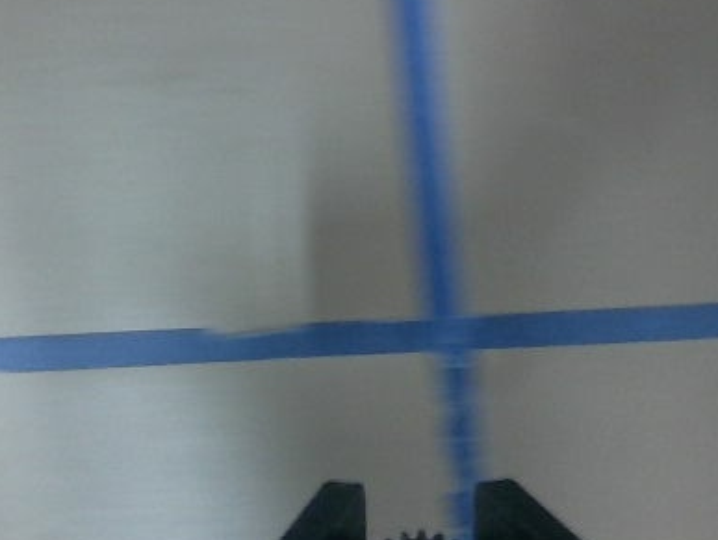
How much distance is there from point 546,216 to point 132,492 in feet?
0.450

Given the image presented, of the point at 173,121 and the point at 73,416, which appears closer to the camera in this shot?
the point at 173,121

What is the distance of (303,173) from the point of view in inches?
8.72

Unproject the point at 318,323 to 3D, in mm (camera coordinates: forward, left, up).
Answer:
(232, 11, -14)

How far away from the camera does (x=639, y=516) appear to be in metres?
0.249

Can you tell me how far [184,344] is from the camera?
0.233 meters

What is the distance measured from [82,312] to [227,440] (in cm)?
5.3

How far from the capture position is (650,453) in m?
0.244

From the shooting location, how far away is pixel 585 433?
24.2 centimetres

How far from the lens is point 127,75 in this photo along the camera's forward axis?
214mm

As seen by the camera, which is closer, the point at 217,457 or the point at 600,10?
the point at 600,10

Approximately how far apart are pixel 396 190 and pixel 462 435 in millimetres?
71

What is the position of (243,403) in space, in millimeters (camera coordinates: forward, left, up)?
(238, 31, -36)

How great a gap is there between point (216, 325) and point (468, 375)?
0.070m

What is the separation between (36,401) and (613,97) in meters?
0.174

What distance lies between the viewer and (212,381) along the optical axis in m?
0.236

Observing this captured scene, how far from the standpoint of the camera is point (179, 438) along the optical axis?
24.0 centimetres

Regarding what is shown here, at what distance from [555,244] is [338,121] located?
0.066 metres

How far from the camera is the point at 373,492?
245 millimetres

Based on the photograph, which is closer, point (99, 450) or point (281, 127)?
point (281, 127)

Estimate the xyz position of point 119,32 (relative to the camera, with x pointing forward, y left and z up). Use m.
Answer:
(0.211, 0.060, 0.059)
